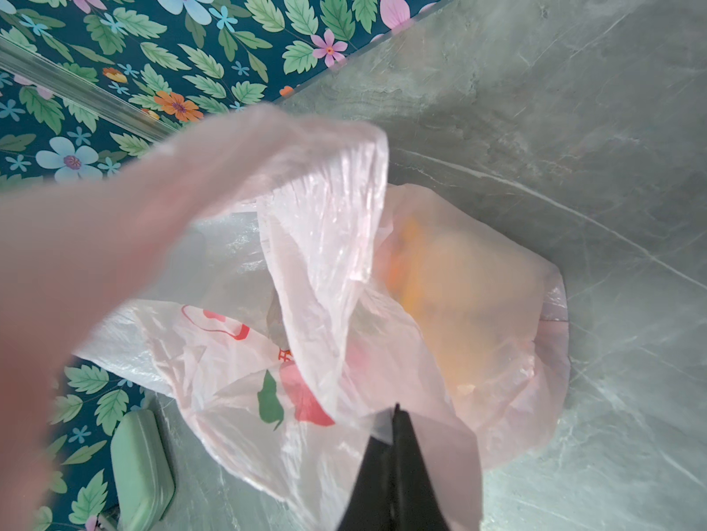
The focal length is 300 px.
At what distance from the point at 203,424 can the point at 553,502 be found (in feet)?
0.81

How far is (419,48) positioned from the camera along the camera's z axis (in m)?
0.37

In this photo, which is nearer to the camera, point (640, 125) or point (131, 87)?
point (640, 125)

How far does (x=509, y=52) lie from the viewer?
0.957 feet

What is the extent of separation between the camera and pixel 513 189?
26.1 centimetres

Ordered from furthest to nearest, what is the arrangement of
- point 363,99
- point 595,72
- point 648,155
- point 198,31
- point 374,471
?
1. point 198,31
2. point 363,99
3. point 595,72
4. point 648,155
5. point 374,471

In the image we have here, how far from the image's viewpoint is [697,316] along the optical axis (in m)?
0.17

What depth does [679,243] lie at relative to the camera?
181 millimetres

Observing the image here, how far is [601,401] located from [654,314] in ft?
0.22

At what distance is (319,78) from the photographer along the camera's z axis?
20.07 inches

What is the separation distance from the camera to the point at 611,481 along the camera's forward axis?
183 millimetres

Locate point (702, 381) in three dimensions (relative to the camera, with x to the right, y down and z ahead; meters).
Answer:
(0.221, 0.070, 0.163)

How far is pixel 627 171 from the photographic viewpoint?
0.21m

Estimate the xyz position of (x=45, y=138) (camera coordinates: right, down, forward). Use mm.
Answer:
(-565, -222, 623)

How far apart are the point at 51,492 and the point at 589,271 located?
0.89m

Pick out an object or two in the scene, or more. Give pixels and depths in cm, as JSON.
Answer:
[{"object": "pale green box", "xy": [142, 463], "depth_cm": 51.1}]

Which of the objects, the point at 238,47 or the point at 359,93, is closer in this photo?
the point at 359,93

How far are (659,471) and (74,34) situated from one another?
34.95 inches
